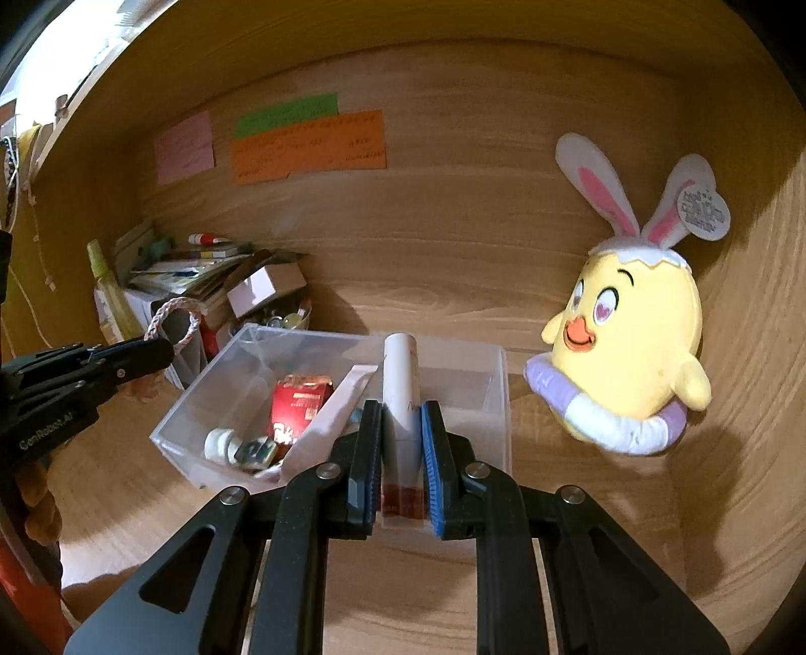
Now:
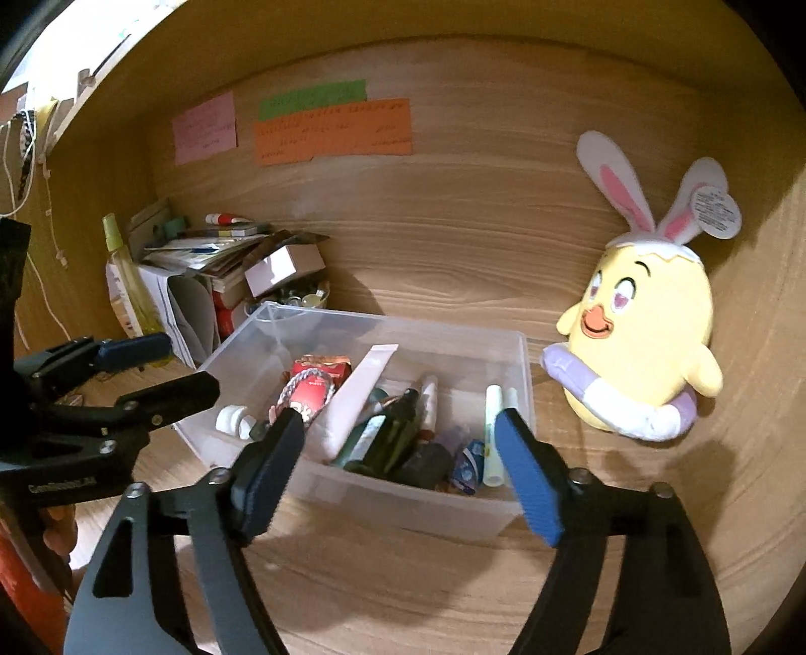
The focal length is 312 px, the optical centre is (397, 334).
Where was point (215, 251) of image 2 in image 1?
[196, 274]
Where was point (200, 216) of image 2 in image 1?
[184, 237]
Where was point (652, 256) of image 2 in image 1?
[636, 263]
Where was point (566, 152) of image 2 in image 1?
[544, 157]
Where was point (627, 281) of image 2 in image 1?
[610, 291]
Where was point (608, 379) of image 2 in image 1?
[591, 392]
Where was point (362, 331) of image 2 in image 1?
[344, 348]
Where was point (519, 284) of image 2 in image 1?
[501, 294]
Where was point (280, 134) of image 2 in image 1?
[256, 152]
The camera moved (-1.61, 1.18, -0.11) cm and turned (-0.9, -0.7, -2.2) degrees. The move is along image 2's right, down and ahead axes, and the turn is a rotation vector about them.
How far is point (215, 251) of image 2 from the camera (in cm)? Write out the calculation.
Same point in image 1: (196, 274)
Lens distortion: too large to triangulate
Estimated depth ≈ 29.1 cm
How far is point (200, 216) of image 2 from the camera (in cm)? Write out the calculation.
Same point in image 1: (184, 237)
Lens distortion: too large to triangulate
Estimated depth ≈ 40.0 cm
